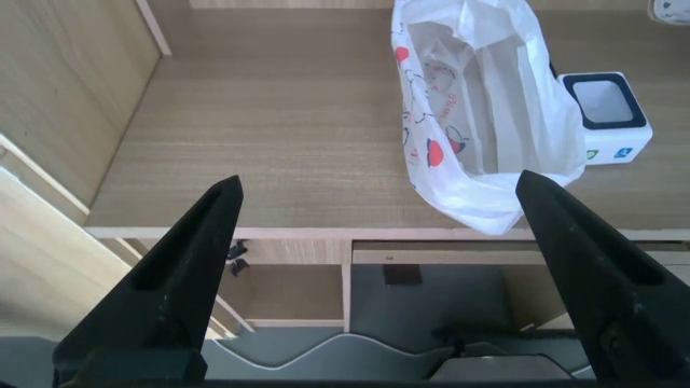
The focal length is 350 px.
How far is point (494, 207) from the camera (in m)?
0.39
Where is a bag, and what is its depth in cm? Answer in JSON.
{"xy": [492, 116], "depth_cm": 49.7}
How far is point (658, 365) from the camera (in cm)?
6.9
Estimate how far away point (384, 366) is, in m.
0.99
